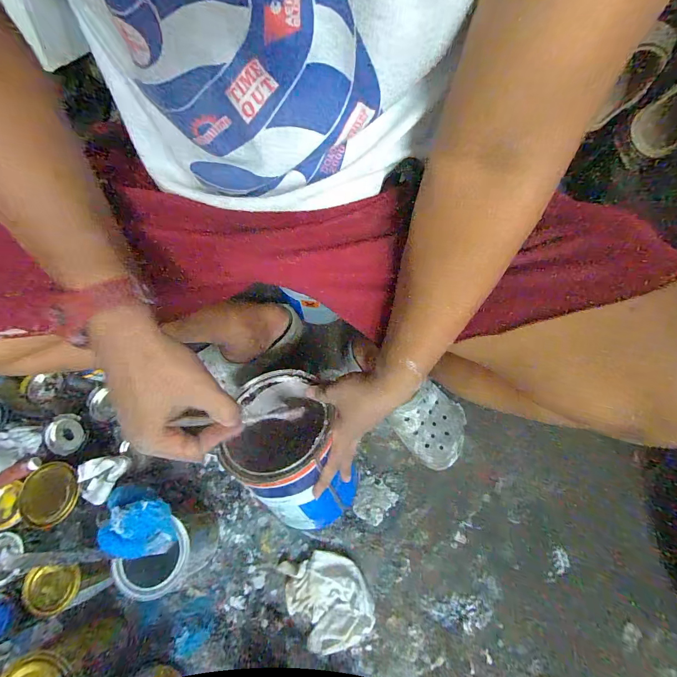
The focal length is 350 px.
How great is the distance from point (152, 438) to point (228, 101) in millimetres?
247

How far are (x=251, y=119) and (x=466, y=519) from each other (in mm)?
675

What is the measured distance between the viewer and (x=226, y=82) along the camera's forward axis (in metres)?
0.22

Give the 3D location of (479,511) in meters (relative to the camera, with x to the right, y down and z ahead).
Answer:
(0.252, 0.310, 0.625)

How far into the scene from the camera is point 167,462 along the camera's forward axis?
0.61m

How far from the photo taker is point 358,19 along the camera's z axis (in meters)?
0.18

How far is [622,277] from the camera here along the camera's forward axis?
0.812 feet

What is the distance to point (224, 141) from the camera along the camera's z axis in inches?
9.96

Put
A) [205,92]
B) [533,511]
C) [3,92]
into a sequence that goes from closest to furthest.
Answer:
[205,92]
[3,92]
[533,511]

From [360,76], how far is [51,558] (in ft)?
1.95

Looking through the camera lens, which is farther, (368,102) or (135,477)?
(135,477)

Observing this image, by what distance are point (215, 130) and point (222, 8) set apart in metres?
0.07

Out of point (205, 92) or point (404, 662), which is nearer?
point (205, 92)

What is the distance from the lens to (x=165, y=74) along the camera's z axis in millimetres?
210

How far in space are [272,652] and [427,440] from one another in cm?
41.7

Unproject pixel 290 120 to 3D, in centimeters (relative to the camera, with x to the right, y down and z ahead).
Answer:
(-3.3, -14.8, 23.8)

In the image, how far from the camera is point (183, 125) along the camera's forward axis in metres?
0.25

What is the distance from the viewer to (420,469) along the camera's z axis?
64.3cm

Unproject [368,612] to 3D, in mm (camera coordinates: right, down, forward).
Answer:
(47, 429, 548)

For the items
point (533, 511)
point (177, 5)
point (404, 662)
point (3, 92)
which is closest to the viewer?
point (177, 5)

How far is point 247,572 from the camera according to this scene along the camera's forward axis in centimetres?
59.4

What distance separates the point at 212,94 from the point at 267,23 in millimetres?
57

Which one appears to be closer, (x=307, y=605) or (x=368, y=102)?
(x=368, y=102)
